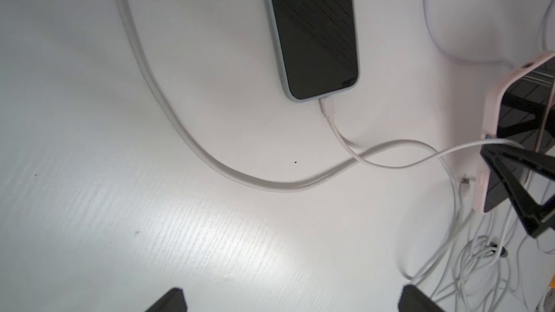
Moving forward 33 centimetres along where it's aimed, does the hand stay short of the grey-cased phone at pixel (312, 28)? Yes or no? no
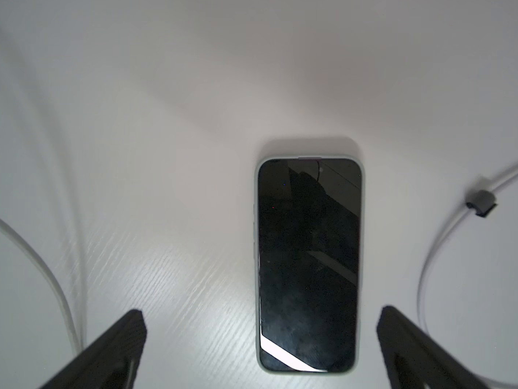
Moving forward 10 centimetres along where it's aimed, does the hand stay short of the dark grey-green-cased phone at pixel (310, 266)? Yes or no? no
